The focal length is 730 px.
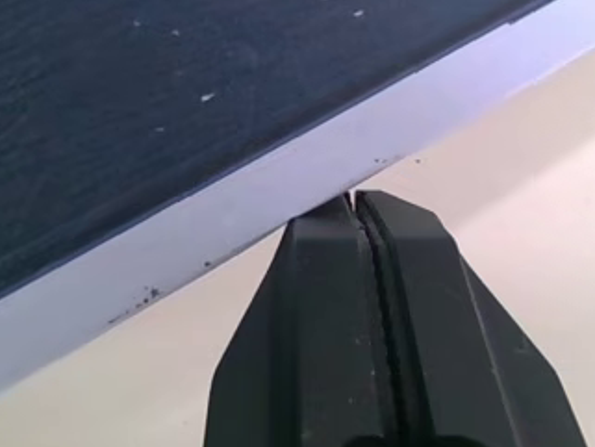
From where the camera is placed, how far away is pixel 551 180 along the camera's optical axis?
0.144 metres

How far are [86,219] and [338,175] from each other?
3.0 centimetres

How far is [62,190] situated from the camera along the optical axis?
0.081 metres

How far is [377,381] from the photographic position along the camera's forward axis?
66 mm

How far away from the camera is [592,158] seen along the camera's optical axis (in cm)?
14.6

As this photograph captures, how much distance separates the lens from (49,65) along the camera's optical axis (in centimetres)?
8.1

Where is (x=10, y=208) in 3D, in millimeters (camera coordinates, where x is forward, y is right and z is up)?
(80, -32, 2)

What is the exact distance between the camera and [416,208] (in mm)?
92

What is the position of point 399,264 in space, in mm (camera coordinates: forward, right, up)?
(78, 11, -4)

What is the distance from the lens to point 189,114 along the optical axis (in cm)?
8.5

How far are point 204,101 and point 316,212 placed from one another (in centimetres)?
1.9

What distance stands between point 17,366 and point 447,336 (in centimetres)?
4.6

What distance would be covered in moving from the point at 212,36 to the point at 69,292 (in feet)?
0.110

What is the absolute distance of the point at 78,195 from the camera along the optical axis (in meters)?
0.082

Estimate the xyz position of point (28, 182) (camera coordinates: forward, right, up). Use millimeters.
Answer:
(81, -30, 5)

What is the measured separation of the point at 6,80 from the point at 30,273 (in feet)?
0.071

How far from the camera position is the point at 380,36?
0.090 m

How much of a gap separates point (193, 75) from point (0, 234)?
1.11 inches
